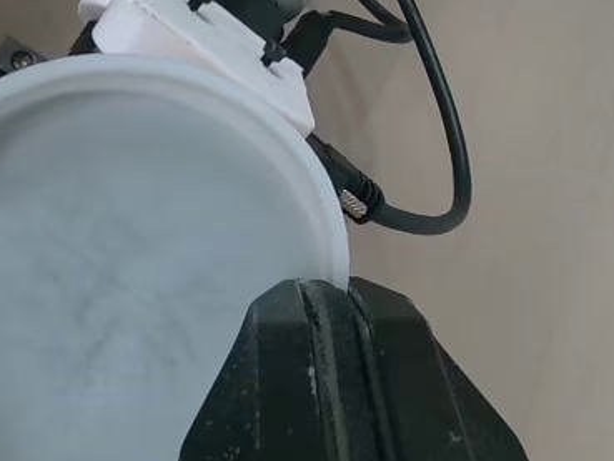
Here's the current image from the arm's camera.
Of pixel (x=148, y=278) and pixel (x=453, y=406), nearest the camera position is pixel (x=453, y=406).
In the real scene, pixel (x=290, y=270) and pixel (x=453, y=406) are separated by four centimetres, point to point.
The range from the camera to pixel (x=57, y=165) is ten centimetres.
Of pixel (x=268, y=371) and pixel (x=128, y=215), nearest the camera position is pixel (x=268, y=371).
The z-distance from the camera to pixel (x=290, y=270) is ten centimetres.
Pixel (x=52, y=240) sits ten centimetres from the camera.
